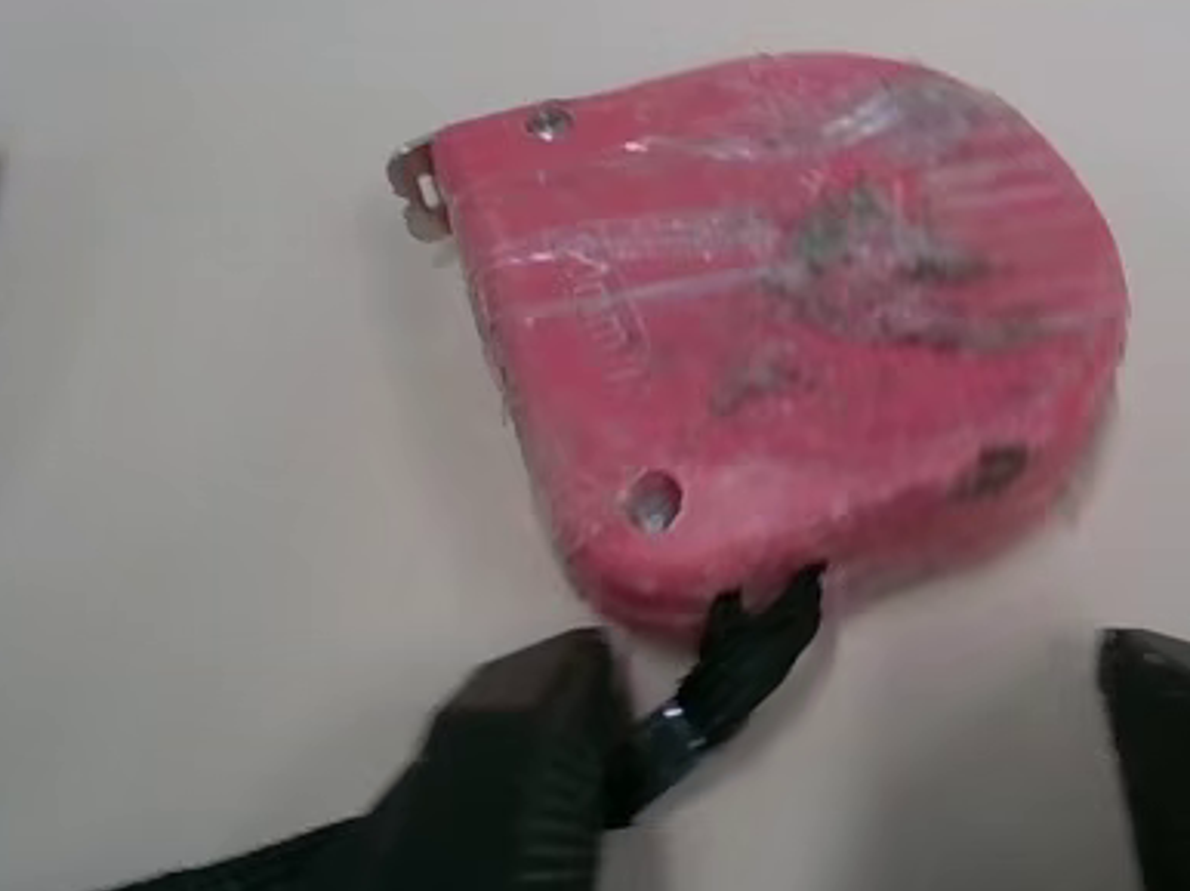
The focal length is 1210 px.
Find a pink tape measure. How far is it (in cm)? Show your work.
Position in the image: (796, 300)
Endpoints: (510, 412), (1104, 226)
Apparent size = √((1104 − 510)² + (412 − 226)²) = 622 px
Physical size ≈ 5.7 cm
Depth = focal length × physical size ÷ apparent size = 1210 × 5.7 ÷ 622 = 11.1 cm
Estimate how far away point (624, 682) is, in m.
0.107
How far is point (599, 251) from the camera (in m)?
0.110
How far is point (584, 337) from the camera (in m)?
0.106
